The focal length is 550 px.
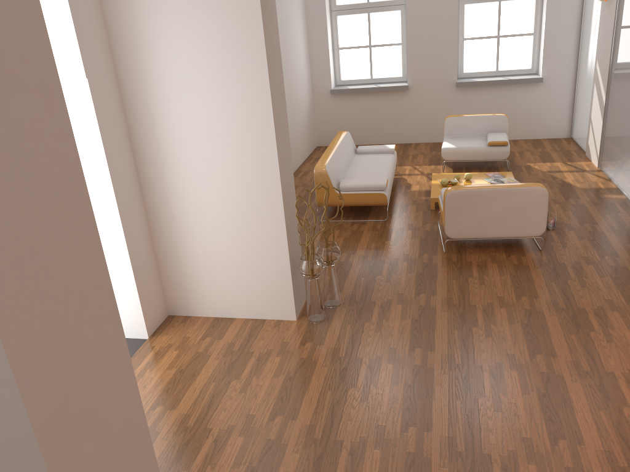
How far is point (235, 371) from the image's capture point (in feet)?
12.5

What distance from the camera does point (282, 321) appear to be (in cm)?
436

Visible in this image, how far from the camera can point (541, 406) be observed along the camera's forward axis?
322cm

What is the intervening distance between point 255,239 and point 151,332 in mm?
1146

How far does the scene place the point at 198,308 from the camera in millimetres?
4523

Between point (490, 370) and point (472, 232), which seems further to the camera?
point (472, 232)

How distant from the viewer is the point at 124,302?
422cm

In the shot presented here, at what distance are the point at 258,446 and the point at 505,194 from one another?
316 centimetres

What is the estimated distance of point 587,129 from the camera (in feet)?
26.1

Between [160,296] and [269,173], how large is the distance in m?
1.46

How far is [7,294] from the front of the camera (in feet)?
4.82

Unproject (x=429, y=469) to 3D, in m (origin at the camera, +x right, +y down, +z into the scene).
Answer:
(0.60, 1.22, 2.86)

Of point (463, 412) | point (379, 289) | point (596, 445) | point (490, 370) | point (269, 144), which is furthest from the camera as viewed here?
point (379, 289)

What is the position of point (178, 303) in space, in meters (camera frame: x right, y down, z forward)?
(-1.14, 0.57, 4.55)

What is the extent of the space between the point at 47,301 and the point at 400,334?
2866mm

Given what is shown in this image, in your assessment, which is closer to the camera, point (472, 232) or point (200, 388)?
point (200, 388)

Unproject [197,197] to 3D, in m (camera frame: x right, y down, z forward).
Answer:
(-0.88, -0.29, 4.12)

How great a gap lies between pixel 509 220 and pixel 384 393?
2359 mm

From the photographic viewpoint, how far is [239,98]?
375 cm

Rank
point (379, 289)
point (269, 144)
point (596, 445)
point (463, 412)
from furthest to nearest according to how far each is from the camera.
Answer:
point (379, 289) → point (269, 144) → point (463, 412) → point (596, 445)

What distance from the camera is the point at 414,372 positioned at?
3621 millimetres

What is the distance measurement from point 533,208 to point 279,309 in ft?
8.16

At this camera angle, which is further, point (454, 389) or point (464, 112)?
point (464, 112)
